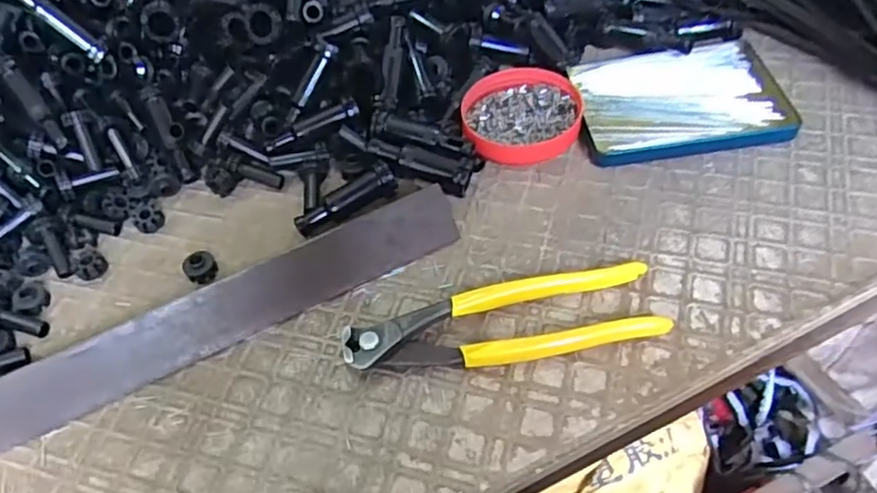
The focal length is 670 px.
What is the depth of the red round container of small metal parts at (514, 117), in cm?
44.5
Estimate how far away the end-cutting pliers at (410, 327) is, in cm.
36.0
